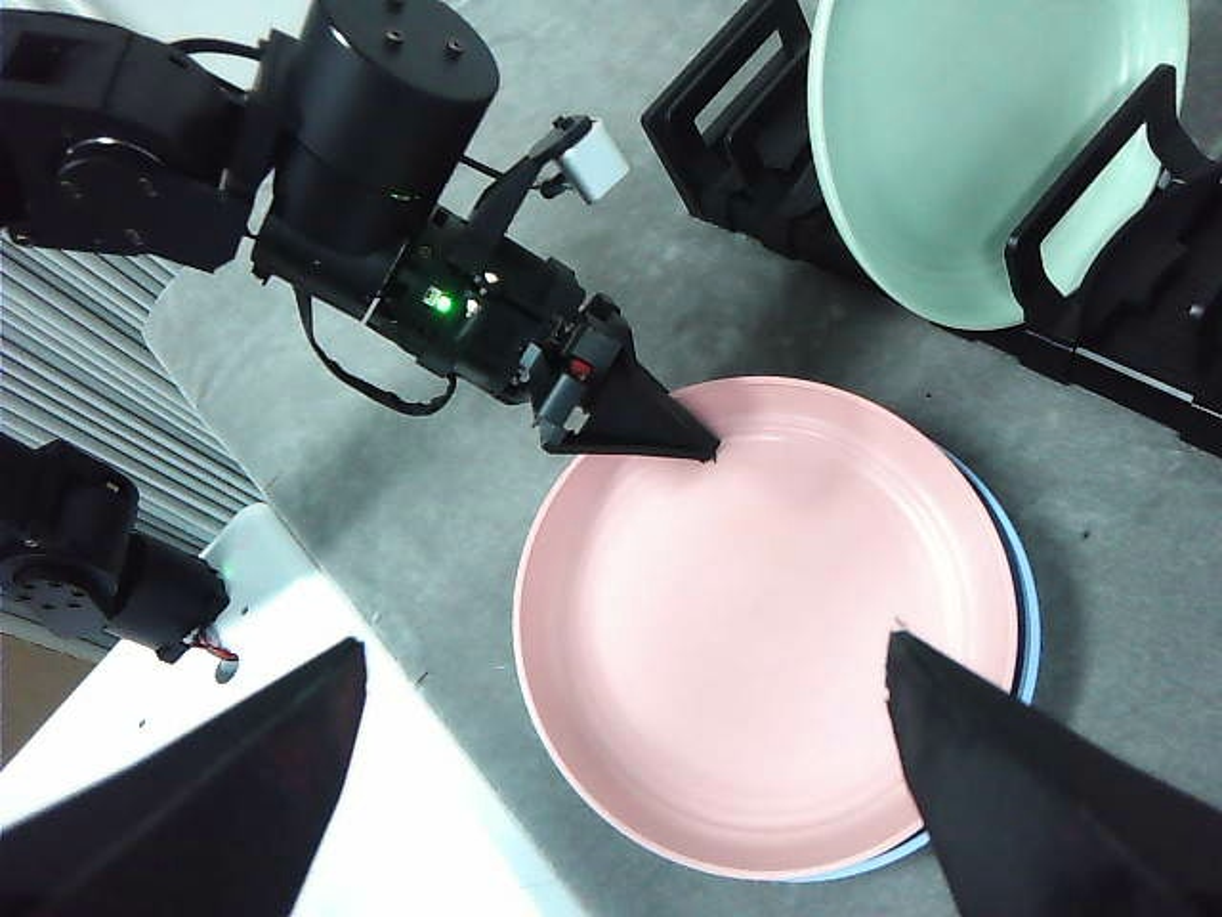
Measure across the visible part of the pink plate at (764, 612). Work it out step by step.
Real span ≈ 20.4 cm
Edges: (620, 829), (910, 426)
Span in pixels = √((910 - 620)² + (829 - 426)²) = 496 px
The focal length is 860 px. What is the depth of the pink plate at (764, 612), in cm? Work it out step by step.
Depth = focal length × real span / span in pixels = 860 × 20.4 / 496 = 35.4 cm
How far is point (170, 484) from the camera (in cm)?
166.1
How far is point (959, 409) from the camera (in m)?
0.403
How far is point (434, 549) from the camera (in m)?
0.508
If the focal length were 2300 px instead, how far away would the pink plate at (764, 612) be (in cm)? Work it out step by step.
Depth = focal length × real span / span in pixels = 2300 × 20.4 / 496 = 94.6 cm
